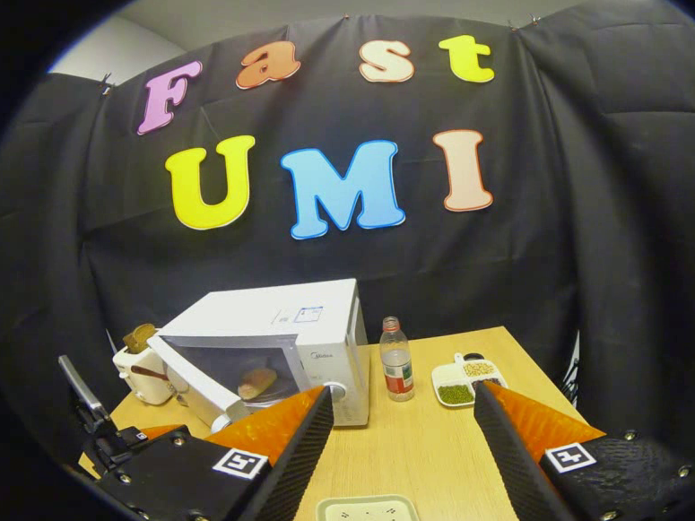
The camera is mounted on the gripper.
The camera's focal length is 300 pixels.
Distance to the spot at (190, 143) exceeds distance to the spot at (606, 158) by how much in m? Roughly 0.30 m.
Can you measure the spot at (636, 332) to the spot at (586, 385) in m? Roughly 0.29 m.
As seen in the photo, which lies farther from the camera: the spot at (586, 385) or the spot at (636, 332)? The spot at (586, 385).
Is the spot at (193, 334) nearer the camera than the spot at (377, 272), or is it the reverse? The spot at (193, 334).
What depth would a depth sensor at the camera report for the spot at (436, 63) in m? Roughly 0.72 m.
